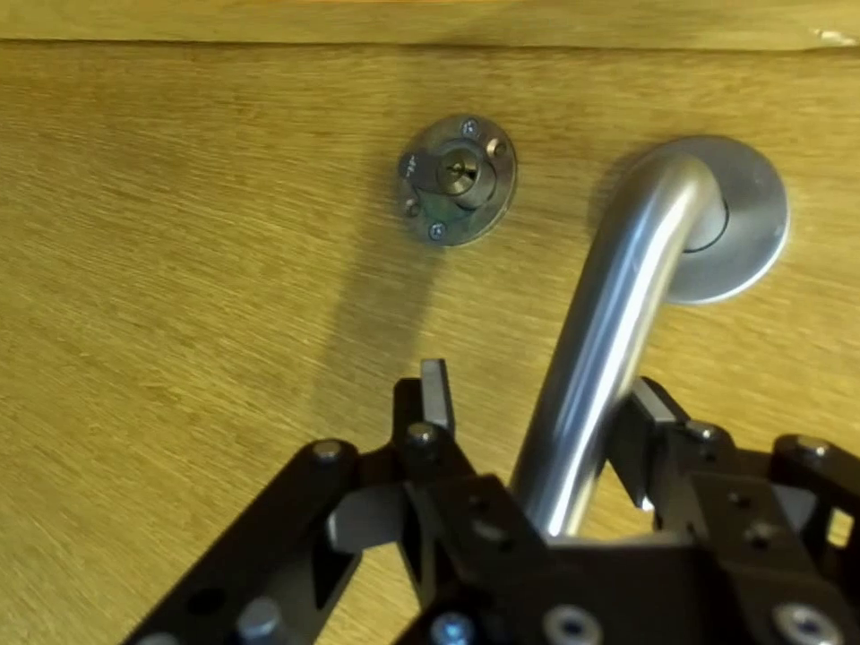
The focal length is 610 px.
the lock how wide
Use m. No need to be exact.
0.04
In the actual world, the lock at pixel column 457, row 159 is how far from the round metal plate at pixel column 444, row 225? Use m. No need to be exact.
0.03
